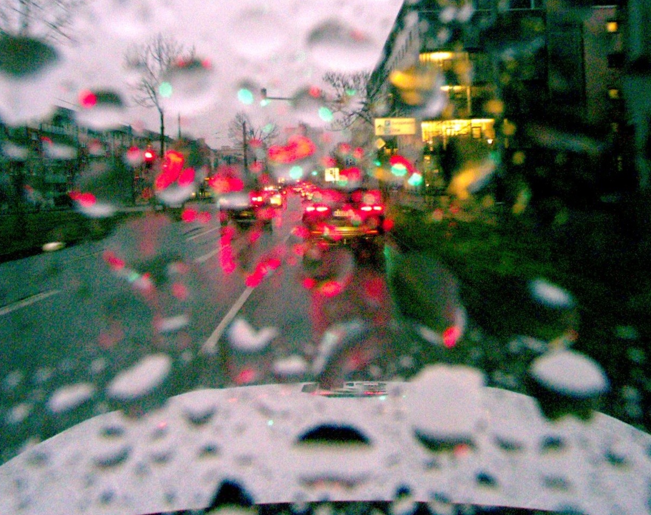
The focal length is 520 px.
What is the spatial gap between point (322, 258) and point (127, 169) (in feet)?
166

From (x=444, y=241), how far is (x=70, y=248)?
9654mm

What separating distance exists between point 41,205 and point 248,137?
24.9 meters

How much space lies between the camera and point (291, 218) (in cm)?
1074

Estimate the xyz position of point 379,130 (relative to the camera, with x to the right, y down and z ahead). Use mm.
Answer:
(2642, -6049, 24389)

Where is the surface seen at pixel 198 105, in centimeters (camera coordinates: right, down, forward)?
(-678, -806, 2724)

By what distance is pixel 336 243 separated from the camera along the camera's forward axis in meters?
10.9

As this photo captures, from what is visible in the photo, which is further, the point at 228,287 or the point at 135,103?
the point at 135,103

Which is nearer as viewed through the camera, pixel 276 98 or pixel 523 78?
pixel 276 98

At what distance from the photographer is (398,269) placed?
1075cm

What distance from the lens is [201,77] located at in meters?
27.4

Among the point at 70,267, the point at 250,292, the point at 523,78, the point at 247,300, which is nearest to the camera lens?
the point at 247,300

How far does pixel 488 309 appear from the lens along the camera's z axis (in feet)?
21.8

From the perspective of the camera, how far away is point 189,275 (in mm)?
9114

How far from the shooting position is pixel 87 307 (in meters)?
6.93

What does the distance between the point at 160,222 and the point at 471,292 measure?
1791cm

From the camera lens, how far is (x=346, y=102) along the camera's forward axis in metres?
24.2

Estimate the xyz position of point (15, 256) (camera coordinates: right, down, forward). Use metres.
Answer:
(-6.98, -0.06, 12.02)

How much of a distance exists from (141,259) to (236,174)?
9.21 m

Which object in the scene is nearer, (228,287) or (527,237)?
(228,287)

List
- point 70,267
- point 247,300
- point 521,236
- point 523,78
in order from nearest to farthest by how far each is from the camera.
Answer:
point 247,300 < point 70,267 < point 521,236 < point 523,78

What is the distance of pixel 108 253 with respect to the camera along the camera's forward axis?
12419 mm

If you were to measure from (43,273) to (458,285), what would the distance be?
740 cm
